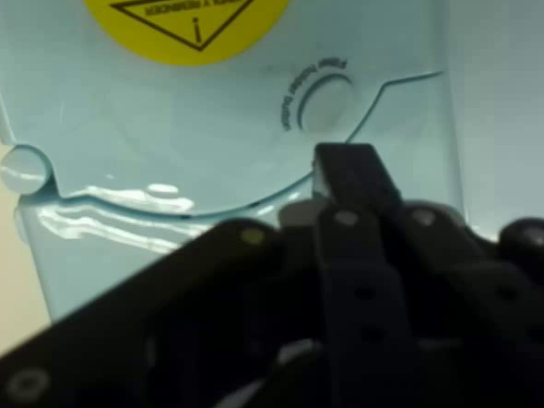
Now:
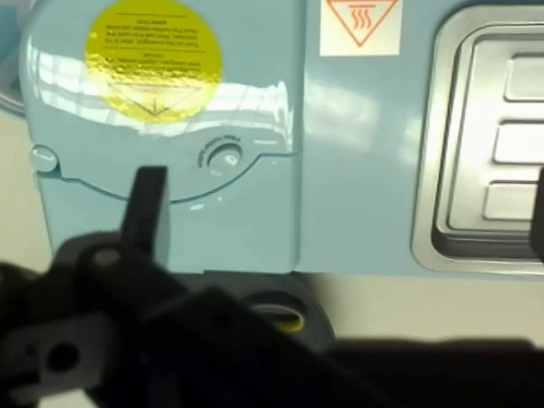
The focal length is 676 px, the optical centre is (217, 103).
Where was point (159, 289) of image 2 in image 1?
on the gripper
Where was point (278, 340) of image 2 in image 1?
on the gripper
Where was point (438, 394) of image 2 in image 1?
on the gripper
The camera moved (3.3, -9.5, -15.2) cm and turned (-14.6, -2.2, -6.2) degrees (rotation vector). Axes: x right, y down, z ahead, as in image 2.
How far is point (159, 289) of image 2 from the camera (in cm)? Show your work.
In image 1: it moves with the camera, so can't triangulate
Estimated depth ≈ 10.5 cm
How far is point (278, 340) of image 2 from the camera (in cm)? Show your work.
In image 1: it moves with the camera, so can't triangulate
Estimated depth ≈ 8.9 cm
